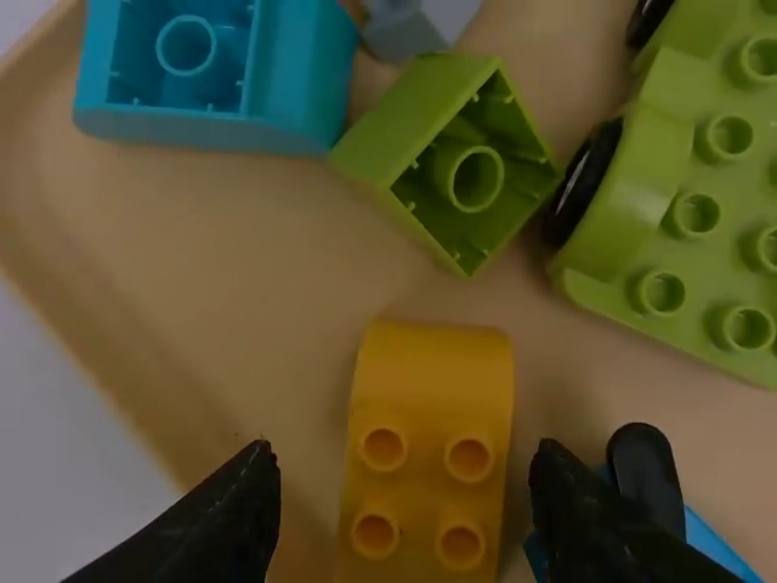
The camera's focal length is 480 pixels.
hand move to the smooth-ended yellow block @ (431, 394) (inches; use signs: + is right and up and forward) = (+0.2, +0.6, +0.2)
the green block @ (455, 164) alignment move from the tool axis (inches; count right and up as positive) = (+0.4, +2.2)
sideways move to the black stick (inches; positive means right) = +1.8
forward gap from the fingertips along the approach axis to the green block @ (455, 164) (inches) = 0.9
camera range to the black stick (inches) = 3.4
